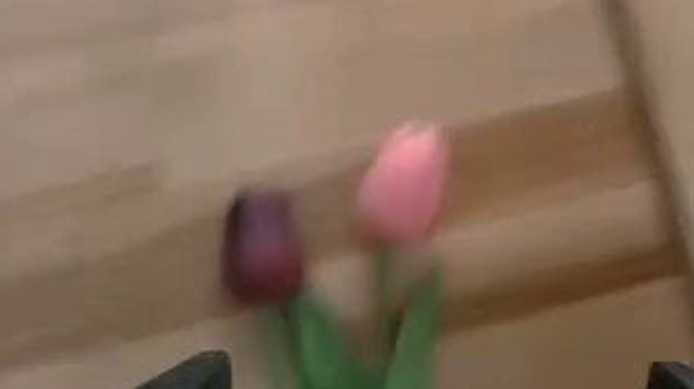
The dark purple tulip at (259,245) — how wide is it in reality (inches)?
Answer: Around 1.3 inches across.
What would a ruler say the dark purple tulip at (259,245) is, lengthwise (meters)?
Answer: Around 0.048 meters long.
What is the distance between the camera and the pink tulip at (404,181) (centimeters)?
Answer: Maybe 28.8 centimeters.
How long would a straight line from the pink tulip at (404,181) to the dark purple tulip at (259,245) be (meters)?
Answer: I'd say 0.063 meters.
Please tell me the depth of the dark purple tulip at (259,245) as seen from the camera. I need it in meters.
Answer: Roughly 0.296 meters from the viewpoint.
